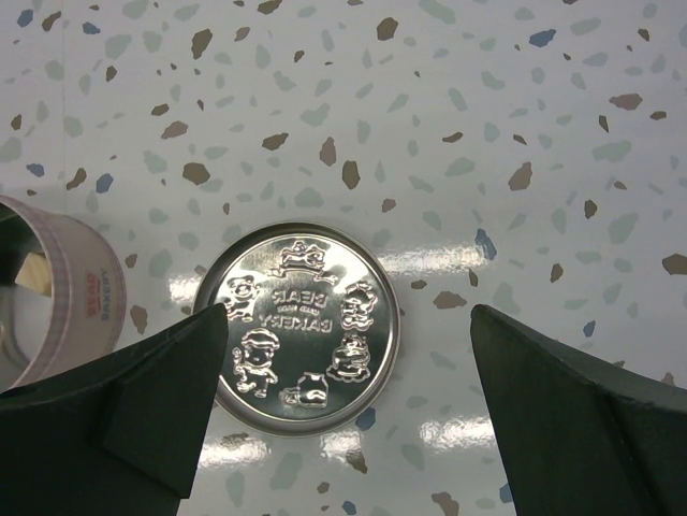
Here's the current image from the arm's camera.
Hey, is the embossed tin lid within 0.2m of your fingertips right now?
Yes
